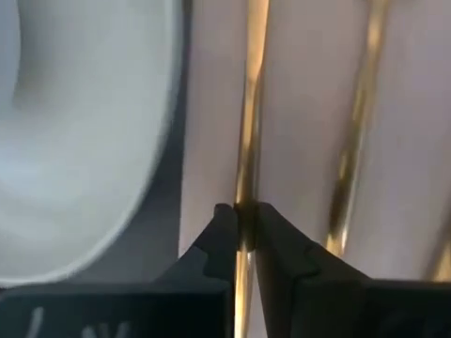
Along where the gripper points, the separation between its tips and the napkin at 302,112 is 0.7 centimetres.
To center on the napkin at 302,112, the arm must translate right.
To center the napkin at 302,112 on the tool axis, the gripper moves 1.8 centimetres to the right and 3.8 centimetres up.
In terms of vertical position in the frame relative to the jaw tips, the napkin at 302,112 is further up.
